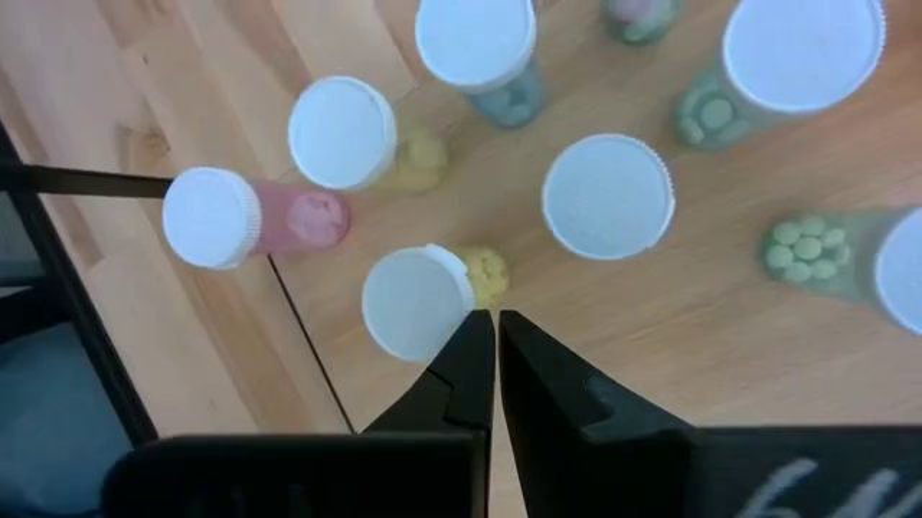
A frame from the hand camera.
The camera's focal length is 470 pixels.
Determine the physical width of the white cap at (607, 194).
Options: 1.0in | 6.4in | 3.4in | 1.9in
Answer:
1.0in
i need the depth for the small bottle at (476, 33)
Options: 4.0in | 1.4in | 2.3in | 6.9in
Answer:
4.0in
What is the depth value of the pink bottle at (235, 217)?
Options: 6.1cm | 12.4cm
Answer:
12.4cm
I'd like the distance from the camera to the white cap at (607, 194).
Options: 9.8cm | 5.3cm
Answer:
9.8cm
